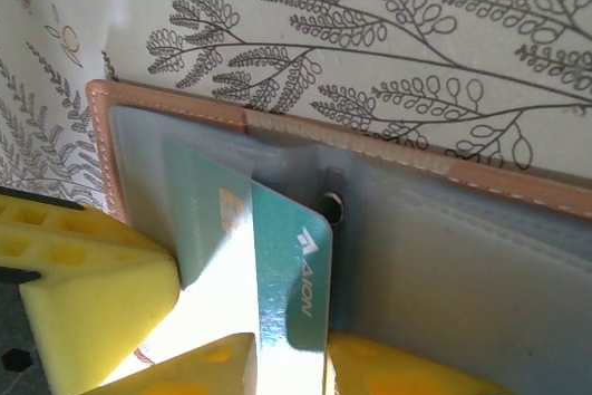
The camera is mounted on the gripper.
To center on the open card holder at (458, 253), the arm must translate right.
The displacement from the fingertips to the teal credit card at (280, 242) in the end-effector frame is 0 cm to the left, 3 cm up and 0 cm forward.
